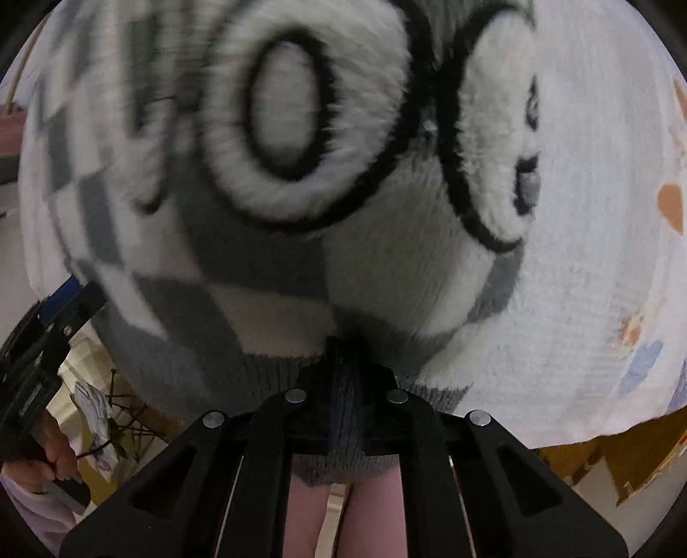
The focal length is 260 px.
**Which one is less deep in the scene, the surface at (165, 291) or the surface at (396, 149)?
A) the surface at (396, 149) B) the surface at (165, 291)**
A

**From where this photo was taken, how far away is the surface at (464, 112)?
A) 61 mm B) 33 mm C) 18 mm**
A

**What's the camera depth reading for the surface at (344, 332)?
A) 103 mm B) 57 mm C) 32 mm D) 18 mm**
A

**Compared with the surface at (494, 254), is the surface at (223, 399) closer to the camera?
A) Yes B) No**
B

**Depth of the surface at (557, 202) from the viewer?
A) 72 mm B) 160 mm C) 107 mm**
A

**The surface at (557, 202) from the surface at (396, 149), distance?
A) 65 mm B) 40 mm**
A

